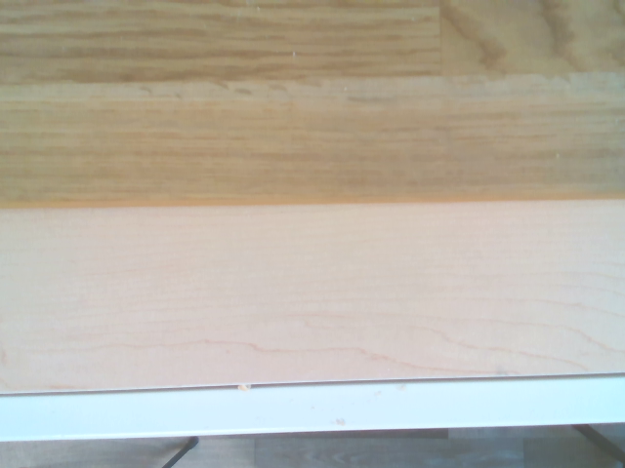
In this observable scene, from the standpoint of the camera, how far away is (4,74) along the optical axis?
0.217 metres

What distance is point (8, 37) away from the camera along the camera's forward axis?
0.218m

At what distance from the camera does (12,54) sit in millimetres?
217

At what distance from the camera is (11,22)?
0.715 ft
